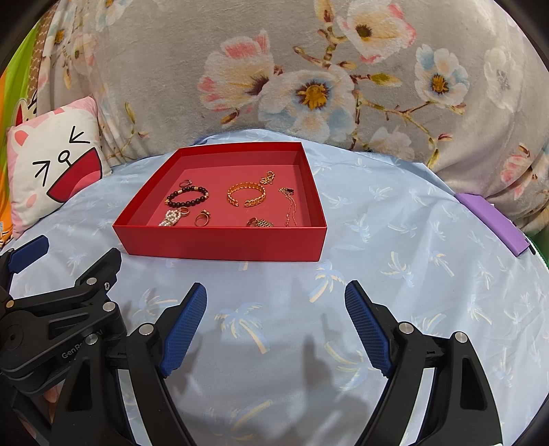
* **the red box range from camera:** 26.9 cm
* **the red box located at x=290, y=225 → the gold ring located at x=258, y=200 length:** 6.4 cm
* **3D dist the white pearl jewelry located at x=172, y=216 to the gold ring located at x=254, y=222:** 11.4 cm
